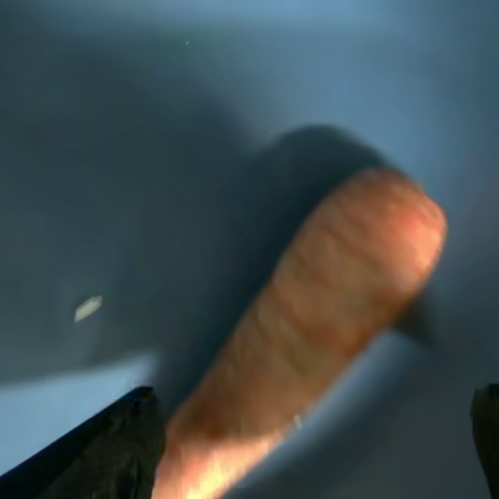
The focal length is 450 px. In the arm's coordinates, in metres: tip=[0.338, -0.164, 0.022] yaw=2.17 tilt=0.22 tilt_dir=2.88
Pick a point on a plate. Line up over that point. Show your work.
Plate: at (78, 167)
Spot straight below the gripper: (309, 404)
Offset right in the image ≈ -0.047 m
Offset up in the image ≈ 0.048 m
Image right, in the arm's axes = (cos(yaw), sin(yaw)) = (cos(2.17), sin(2.17)) = (-0.564, 0.826)
Image up, in the arm's axes = (-sin(yaw), cos(yaw)) = (-0.826, -0.564)
Move = offset right * image right + offset up * image up = -0.047 * (-0.564, 0.826) + 0.048 * (-0.826, -0.564) = (-0.013, -0.066) m
New position = tip + move = (0.338, -0.164) + (-0.013, -0.066) = (0.325, -0.230) m
Length of the move = sqrt((-0.013)^2 + (-0.066)^2) = 0.067 m
Lined up to begin with (within 0.02 m)? 0.067 >= 0.02, so no
